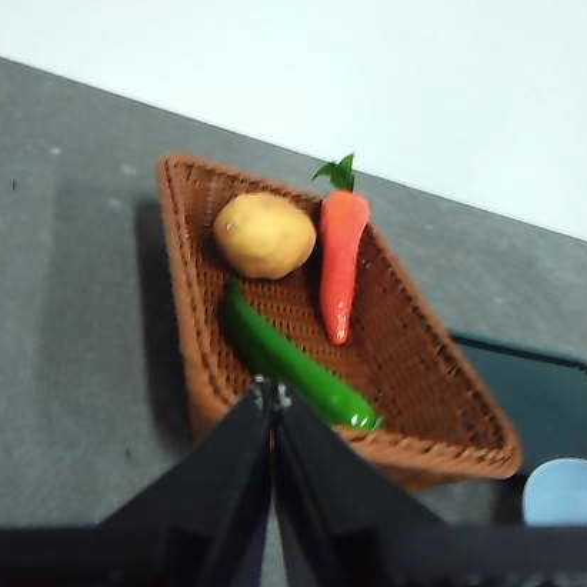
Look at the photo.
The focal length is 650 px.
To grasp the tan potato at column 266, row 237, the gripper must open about 7.0cm.
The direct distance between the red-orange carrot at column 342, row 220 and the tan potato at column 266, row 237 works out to 8.4cm.
